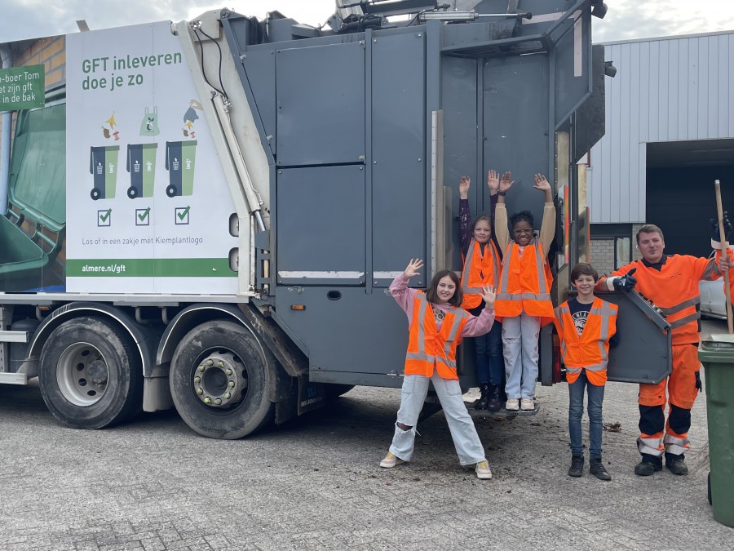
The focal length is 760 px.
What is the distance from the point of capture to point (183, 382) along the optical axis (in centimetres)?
609

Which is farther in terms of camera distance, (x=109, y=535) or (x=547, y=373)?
(x=547, y=373)

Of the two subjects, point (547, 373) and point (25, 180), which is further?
point (25, 180)

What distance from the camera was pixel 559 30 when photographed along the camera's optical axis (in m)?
5.12

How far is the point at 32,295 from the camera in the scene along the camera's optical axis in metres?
6.57

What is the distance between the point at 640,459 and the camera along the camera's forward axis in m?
5.48

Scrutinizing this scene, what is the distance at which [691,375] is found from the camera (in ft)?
16.6

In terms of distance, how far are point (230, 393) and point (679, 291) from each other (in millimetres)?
3349

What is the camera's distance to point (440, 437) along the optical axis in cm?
623

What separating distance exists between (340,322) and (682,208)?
1976 centimetres

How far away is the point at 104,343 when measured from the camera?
630 cm

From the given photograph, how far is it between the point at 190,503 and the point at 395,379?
5.34ft

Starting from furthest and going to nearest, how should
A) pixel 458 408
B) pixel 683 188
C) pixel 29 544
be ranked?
pixel 683 188
pixel 458 408
pixel 29 544

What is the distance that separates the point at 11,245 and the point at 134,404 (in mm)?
1779

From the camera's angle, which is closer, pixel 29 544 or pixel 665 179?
pixel 29 544

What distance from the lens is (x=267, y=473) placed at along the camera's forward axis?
5.13 metres

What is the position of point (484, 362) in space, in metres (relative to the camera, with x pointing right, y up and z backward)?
(0.82, -0.61, -5.36)

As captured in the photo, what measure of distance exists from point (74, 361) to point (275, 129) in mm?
2767

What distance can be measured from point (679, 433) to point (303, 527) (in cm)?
270

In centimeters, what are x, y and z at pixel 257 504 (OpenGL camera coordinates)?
(-64, -134, -448)

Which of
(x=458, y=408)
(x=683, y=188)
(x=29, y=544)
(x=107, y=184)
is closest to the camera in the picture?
(x=29, y=544)

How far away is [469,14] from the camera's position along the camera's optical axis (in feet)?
17.3

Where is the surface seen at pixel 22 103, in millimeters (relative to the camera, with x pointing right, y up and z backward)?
(-2976, 1486, -6607)
